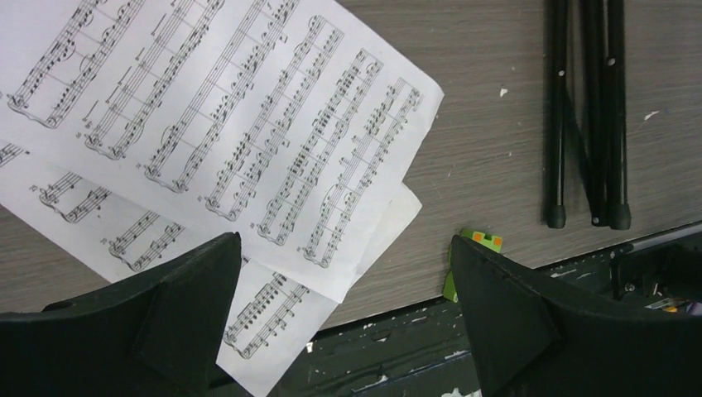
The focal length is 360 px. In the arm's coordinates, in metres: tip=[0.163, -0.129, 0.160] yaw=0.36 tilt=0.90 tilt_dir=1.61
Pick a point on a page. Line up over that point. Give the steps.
Page: pixel (240, 111)
Spot straight below the gripper: (282, 218)
Offset right in the image ≈ -0.031 m
Offset up in the image ≈ 0.081 m
Image right, in the arm's axes = (cos(yaw), sin(yaw)) = (cos(0.36), sin(0.36)) = (0.936, 0.352)
Image up, in the arm's axes = (-sin(yaw), cos(yaw)) = (-0.352, 0.936)
Move = offset right * image right + offset up * image up = -0.031 * (0.936, 0.352) + 0.081 * (-0.352, 0.936) = (-0.058, 0.065) m
Goal = tip + move = (0.163, -0.129) + (-0.058, 0.065) = (0.105, -0.064) m
Length of the move = sqrt((-0.058)^2 + 0.065^2) = 0.087 m
Lined up before the move (within 0.02 m)? 0.087 >= 0.02, so no
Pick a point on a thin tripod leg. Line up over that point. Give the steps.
Thin tripod leg: pixel (556, 57)
Spot straight below the gripper: (282, 218)
Offset right in the image ≈ 0.277 m
Offset up in the image ≈ 0.156 m
Image right, in the arm's axes = (cos(yaw), sin(yaw)) = (cos(0.36), sin(0.36)) = (0.936, 0.352)
Image up, in the arm's axes = (-sin(yaw), cos(yaw)) = (-0.352, 0.936)
Move = offset right * image right + offset up * image up = 0.277 * (0.936, 0.352) + 0.156 * (-0.352, 0.936) = (0.204, 0.244) m
Goal = tip + move = (0.163, -0.129) + (0.204, 0.244) = (0.367, 0.115) m
Length of the move = sqrt(0.204^2 + 0.244^2) = 0.318 m
Lined up before the move (within 0.02 m)? 0.318 >= 0.02, so no
